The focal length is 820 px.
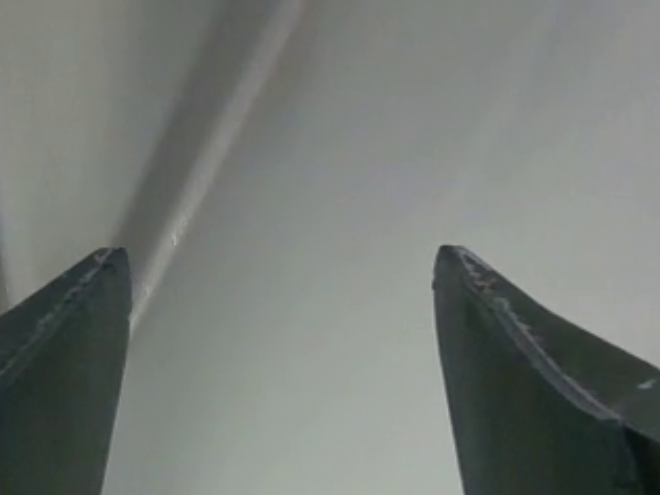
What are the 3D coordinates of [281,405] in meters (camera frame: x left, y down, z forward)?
(0.015, 0.047, 0.254)

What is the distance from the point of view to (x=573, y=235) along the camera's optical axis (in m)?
0.23

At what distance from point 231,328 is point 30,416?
0.486 feet

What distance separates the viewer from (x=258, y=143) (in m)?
0.21

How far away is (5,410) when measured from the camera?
0.08m

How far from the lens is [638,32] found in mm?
199

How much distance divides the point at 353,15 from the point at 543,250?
83mm

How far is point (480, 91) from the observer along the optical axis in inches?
8.11

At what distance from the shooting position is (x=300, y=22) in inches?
7.80

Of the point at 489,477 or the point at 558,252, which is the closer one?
the point at 489,477

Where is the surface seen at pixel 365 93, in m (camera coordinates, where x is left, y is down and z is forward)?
(-0.009, -0.039, 0.207)

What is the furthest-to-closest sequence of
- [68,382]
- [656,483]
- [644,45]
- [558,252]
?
[558,252]
[644,45]
[68,382]
[656,483]

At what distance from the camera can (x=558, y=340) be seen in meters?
0.10

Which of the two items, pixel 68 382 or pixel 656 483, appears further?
pixel 68 382

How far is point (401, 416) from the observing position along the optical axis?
0.26m

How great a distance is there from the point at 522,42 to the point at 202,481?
16.8cm

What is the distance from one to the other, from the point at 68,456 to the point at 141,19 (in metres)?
0.12

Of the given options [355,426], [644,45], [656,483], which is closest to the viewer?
[656,483]

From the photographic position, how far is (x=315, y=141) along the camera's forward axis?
0.21 m

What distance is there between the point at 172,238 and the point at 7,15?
0.07 metres

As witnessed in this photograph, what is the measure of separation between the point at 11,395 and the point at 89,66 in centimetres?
13.6

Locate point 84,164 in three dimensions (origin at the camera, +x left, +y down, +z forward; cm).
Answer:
(6.6, -2.2, 21.7)

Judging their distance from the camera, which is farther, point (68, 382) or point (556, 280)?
point (556, 280)
